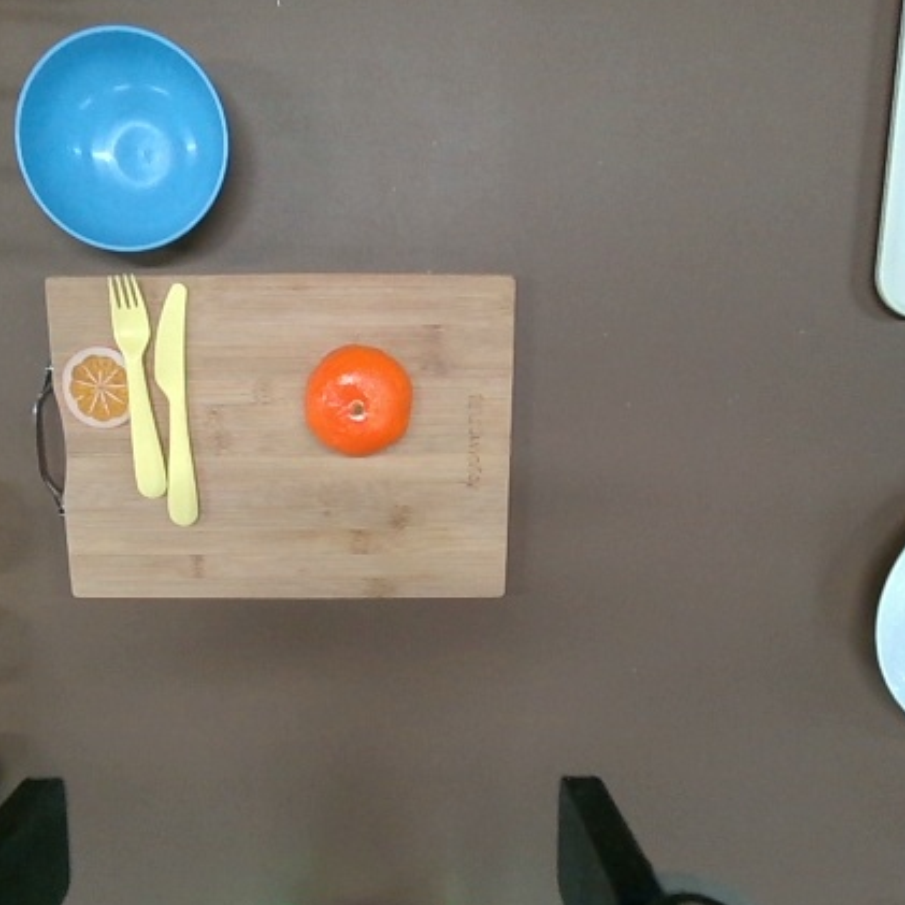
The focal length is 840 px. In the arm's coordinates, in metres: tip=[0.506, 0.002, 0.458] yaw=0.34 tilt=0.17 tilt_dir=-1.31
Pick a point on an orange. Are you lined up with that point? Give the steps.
Orange: pixel (357, 394)
Going straight down, the gripper lands at: (360, 420)
Error right in the image ≈ -0.001 m
Error up in the image ≈ 0.017 m
Image right, in the arm's axes = (cos(yaw), sin(yaw)) = (cos(0.34), sin(0.34)) = (0.943, 0.333)
Image up, in the arm's axes = (-sin(yaw), cos(yaw)) = (-0.333, 0.943)
Move = error right × image right + error up × image up = -0.001 × (0.943, 0.333) + 0.017 × (-0.333, 0.943) = (-0.007, 0.016) m
Target = tip + move = (0.506, 0.002) + (-0.007, 0.016) = (0.499, 0.018) m
Length of the move = √((-0.007)² + 0.016²) = 0.017 m
Lined up (within 0.02 m)? 0.017 < 0.02, so yes
